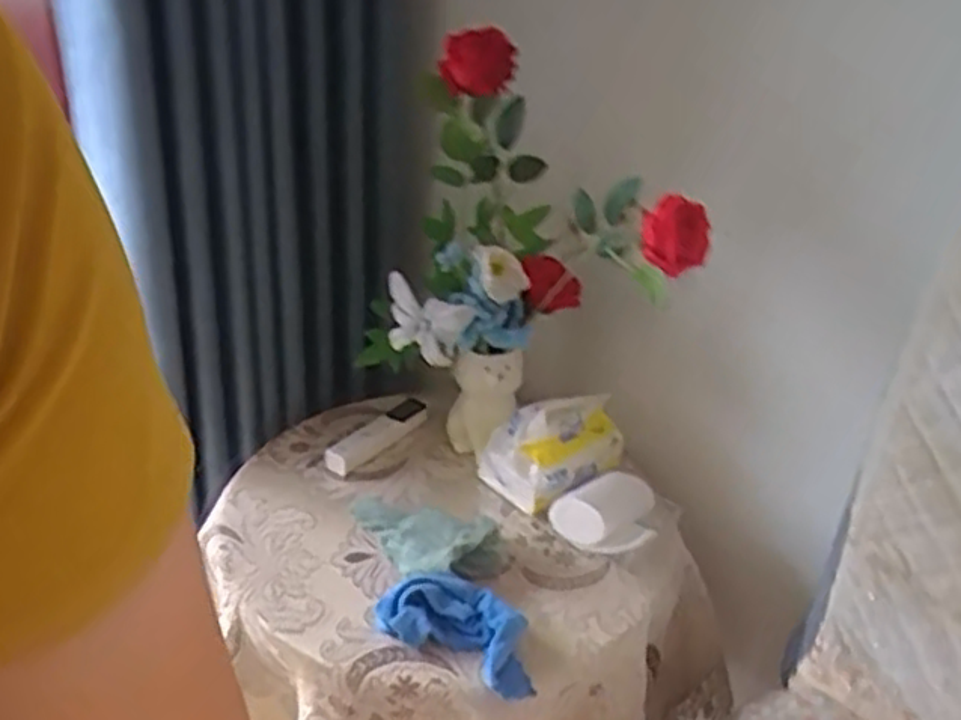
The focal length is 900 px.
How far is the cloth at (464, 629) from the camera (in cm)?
80.2
